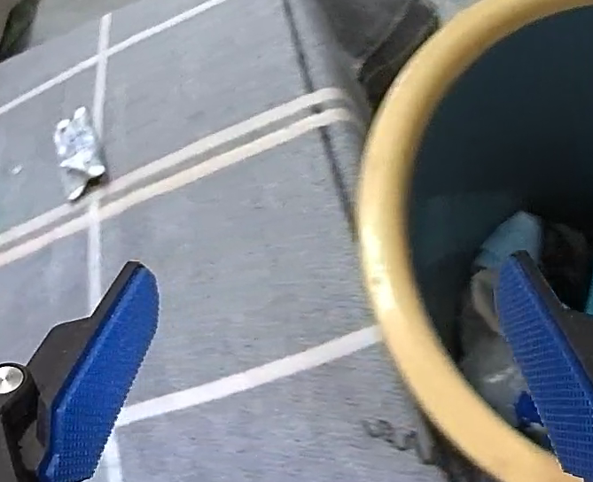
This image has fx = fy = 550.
### Estimate the depth separation of the point at (533, 79) relative to the point at (507, 437). Measure in cm.
10.5 cm

### Guess how far the point at (367, 34) is from the lens. Measure in cm.
39.9 cm

### Does the point at (78, 279) sit beyond the 50 cm mark from the camera? Return a boolean.
false

### What's the distance between the point at (78, 279) and the point at (507, 437), in cm?
21.7 cm

### How far does the point at (368, 275) lie from the point of view of this shot, in cm?
19.2 cm

### how far away is the point at (462, 159) from the camera in this shot
Measure in cm.
26.4 cm

### Distance of the point at (323, 299) from the lens, in cm?
22.9 cm

